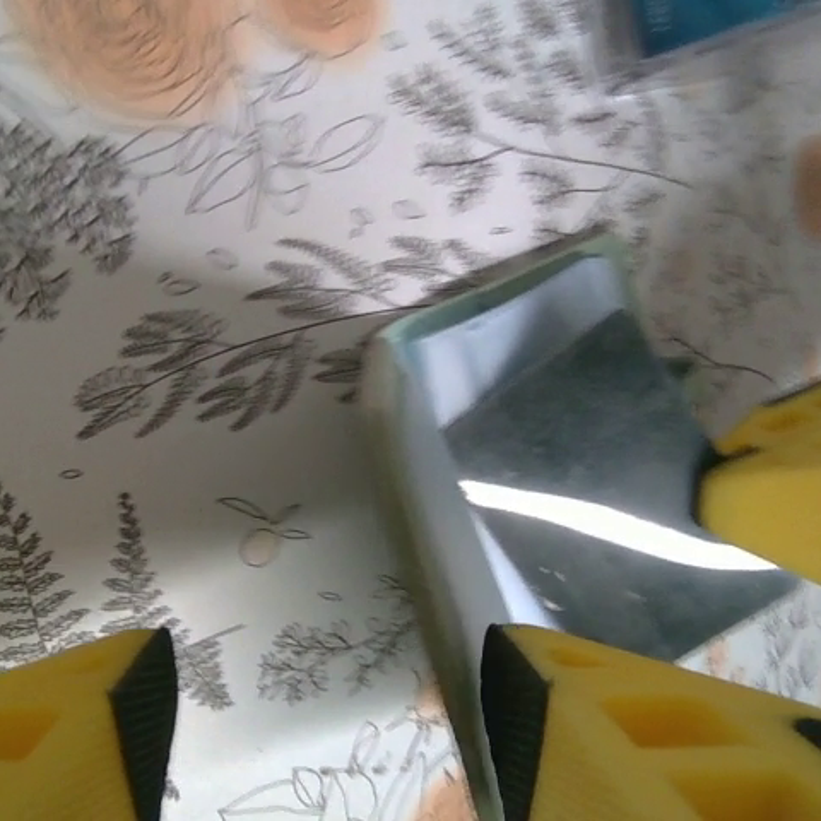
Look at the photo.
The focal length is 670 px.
The horizontal offset in the image from the tool tip to the floral cloth seen at (93,247) is 0.041 m left.
The distance from the camera to the floral cloth seen at (93,247) is 0.117 m.
